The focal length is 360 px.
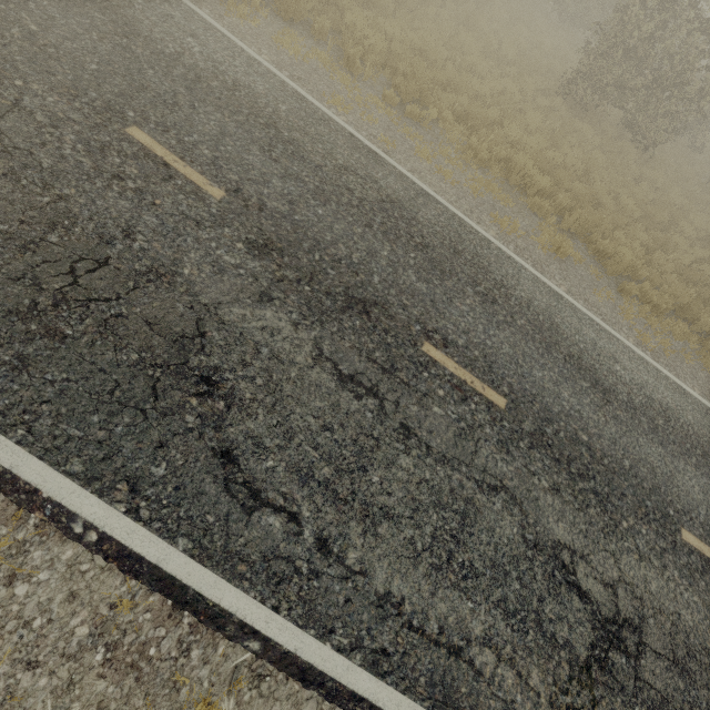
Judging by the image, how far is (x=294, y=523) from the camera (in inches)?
139

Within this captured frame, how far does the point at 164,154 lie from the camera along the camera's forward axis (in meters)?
4.82

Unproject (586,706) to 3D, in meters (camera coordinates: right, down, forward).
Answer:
(2.50, 3.80, 3.84)

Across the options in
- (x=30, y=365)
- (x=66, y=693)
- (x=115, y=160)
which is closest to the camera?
(x=66, y=693)

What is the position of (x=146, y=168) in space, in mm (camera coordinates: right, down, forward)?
(-2705, -2431, 4617)

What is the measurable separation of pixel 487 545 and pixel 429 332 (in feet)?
9.31

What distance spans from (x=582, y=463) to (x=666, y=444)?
2397 millimetres

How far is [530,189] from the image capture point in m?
9.02

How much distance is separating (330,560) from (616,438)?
5.18m

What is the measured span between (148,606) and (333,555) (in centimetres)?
162

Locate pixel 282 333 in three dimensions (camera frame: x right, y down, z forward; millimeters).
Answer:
(-887, -264, 4332)

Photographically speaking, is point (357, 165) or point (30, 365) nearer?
point (30, 365)

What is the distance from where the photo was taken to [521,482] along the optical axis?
187 inches

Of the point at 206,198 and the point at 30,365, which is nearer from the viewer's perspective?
the point at 30,365

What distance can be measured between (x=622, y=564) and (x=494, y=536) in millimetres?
2120

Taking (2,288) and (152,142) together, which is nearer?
(2,288)

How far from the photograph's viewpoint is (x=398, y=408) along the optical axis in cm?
450

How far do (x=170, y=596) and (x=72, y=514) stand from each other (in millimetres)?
1074

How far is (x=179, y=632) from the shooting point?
298 cm

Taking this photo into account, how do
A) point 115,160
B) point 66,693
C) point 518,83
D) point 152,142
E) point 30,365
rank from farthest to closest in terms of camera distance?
1. point 518,83
2. point 152,142
3. point 115,160
4. point 30,365
5. point 66,693

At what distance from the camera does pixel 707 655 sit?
4.68 m

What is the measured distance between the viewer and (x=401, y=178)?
6.97 meters

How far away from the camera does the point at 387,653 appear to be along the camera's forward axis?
11.1 feet
